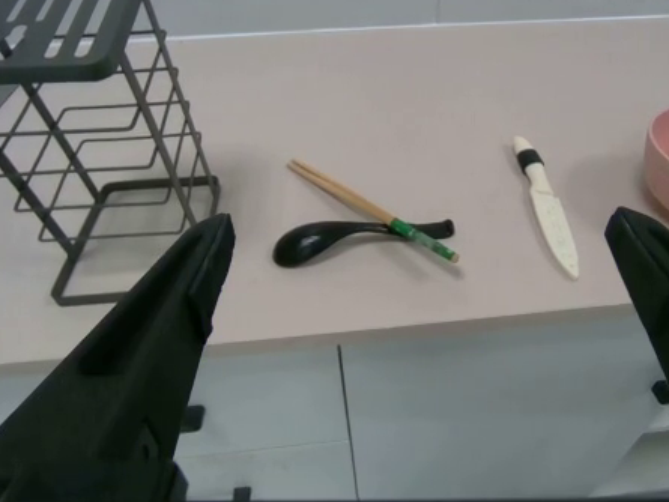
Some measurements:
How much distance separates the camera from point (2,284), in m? 0.454 m
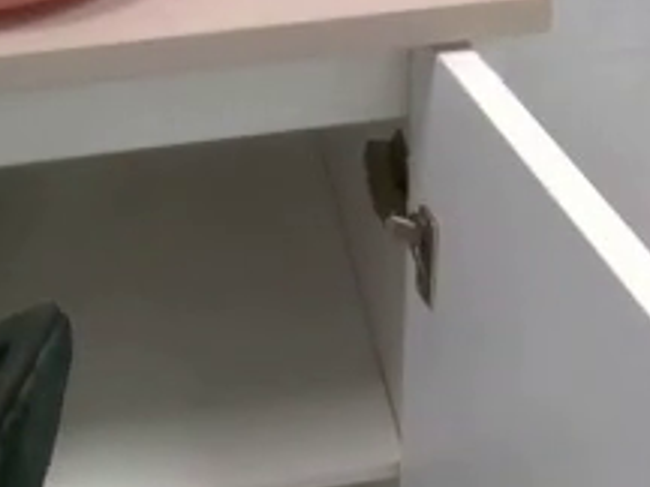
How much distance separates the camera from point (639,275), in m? 0.320 m
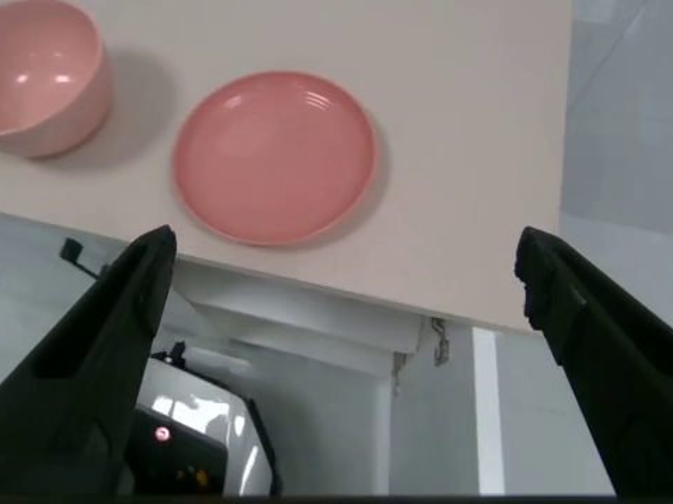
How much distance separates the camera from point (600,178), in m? 1.087 m
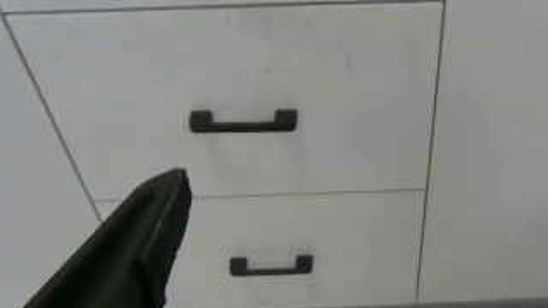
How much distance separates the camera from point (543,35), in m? 0.492 m
